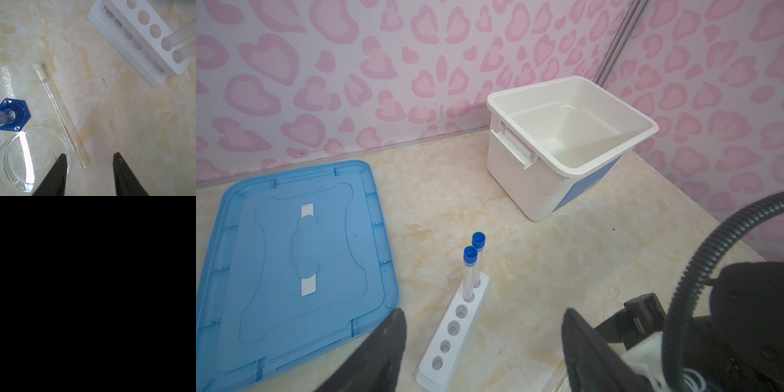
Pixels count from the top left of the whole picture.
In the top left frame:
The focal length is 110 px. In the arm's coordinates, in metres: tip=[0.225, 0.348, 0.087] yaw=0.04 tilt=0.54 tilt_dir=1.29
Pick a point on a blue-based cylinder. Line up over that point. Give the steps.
Blue-based cylinder: pixel (12, 115)
Where the gripper would land: (78, 132)
Gap right in the image ≈ -0.086 m
Gap up in the image ≈ 0.028 m
Image right, in the arm's axes = (cos(yaw), sin(yaw)) = (cos(0.04), sin(0.04)) = (0.999, 0.040)
Image up, in the arm's axes = (-sin(yaw), cos(yaw)) = (-0.040, 0.999)
Move = gap right · image right + gap up · image up = -0.086 · (0.999, 0.040) + 0.028 · (-0.040, 0.999) = (-0.087, 0.025) m
Target = tip + move = (0.225, 0.348) + (-0.087, 0.025) = (0.138, 0.373) m
Distance to move = √((-0.087)² + 0.025²) = 0.091 m
Lined up to begin with (within 0.02 m)? 0.091 ≥ 0.02, so no
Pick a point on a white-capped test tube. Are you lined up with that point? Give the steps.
White-capped test tube: pixel (57, 112)
Where the gripper would land: (78, 132)
Gap right in the image ≈ -0.030 m
Gap up in the image ≈ 0.029 m
Image right, in the arm's axes = (cos(yaw), sin(yaw)) = (cos(0.04), sin(0.04)) = (0.999, 0.040)
Image up, in the arm's axes = (-sin(yaw), cos(yaw)) = (-0.040, 0.999)
Move = gap right · image right + gap up · image up = -0.030 · (0.999, 0.040) + 0.029 · (-0.040, 0.999) = (-0.031, 0.028) m
Target = tip + move = (0.225, 0.348) + (-0.031, 0.028) = (0.194, 0.376) m
Distance to move = √((-0.031)² + 0.028²) = 0.042 m
Lined up (within 0.02 m)? 0.042 ≥ 0.02, so no
